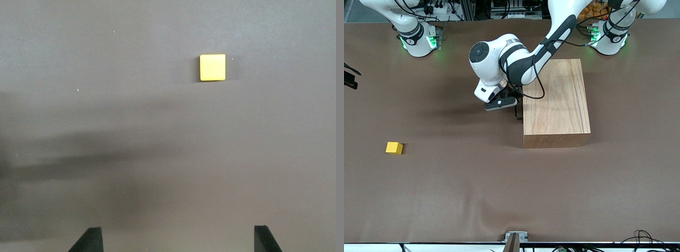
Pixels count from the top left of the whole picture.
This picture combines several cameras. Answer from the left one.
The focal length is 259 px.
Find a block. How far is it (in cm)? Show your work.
Pixel: (212, 67)
Endpoints: (198, 68), (225, 66)
Apparent span = √((225 − 198)² + (68 − 66)²) = 27 px
True span ≈ 5.3 cm
Distance from the camera = focal length × true span / apparent span = 259 × 5.3 / 27 = 50.8 cm
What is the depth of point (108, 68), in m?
0.554
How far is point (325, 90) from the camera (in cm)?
56.4
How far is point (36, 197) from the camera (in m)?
0.641
